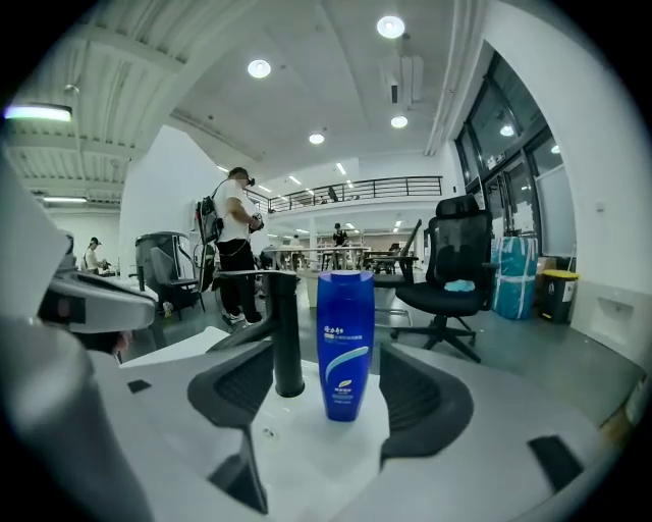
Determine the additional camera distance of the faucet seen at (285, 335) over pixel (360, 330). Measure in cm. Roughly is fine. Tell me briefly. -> The front-to-back separation from pixel (360, 330) back to the faucet seen at (285, 335) is 5 cm.
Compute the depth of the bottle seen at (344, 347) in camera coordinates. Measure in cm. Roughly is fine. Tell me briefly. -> The bottle seen at (344, 347) has a depth from the camera of 13 cm.
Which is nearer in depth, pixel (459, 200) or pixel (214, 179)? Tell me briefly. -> Out of pixel (459, 200) and pixel (214, 179), closest to the camera is pixel (459, 200).
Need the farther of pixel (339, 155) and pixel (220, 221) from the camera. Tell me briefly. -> Between pixel (339, 155) and pixel (220, 221), the object deeper in the scene is pixel (339, 155).
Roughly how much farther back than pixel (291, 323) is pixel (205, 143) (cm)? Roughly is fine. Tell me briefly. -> Pixel (205, 143) sits deeper in the scene than pixel (291, 323), by 366 cm.
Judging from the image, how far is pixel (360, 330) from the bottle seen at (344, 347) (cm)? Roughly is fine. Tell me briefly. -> The distance of pixel (360, 330) from the bottle seen at (344, 347) is about 2 cm.
